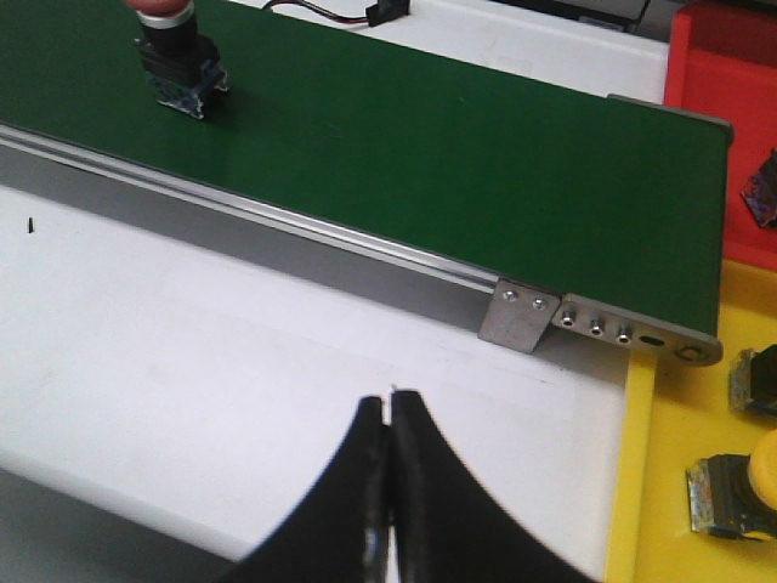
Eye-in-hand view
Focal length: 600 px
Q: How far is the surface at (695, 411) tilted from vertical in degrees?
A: 89°.
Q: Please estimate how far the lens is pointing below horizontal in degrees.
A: 60°.
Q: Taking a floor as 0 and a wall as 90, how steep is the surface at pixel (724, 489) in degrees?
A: 73°.
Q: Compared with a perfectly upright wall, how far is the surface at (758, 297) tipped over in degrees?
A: 18°.
